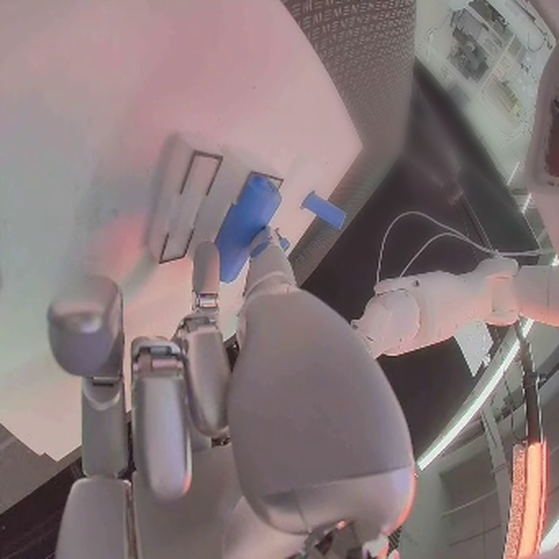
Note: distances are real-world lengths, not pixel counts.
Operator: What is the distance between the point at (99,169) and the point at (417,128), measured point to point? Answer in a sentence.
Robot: The point at (99,169) and the point at (417,128) are 858 millimetres apart.
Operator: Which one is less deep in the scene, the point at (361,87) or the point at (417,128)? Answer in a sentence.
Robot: Weighing the point at (361,87) against the point at (417,128) for camera distance, the nearer is the point at (361,87).
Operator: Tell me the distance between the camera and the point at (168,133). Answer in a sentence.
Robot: The photo places the point at (168,133) at a depth of 77 millimetres.
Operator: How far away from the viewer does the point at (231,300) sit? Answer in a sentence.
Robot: The photo places the point at (231,300) at a depth of 280 millimetres.
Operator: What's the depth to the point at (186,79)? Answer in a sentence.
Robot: Looking through the camera, the point at (186,79) is about 69 millimetres away.
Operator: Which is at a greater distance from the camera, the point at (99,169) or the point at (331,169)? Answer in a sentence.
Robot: Of the pair the point at (99,169) and the point at (331,169), the one farther out is the point at (331,169).
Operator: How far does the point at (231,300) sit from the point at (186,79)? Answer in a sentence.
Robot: The vector from the point at (186,79) to the point at (231,300) has a length of 230 millimetres.
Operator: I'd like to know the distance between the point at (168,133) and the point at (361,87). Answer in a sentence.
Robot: The segment joining the point at (168,133) and the point at (361,87) has a length of 184 millimetres.
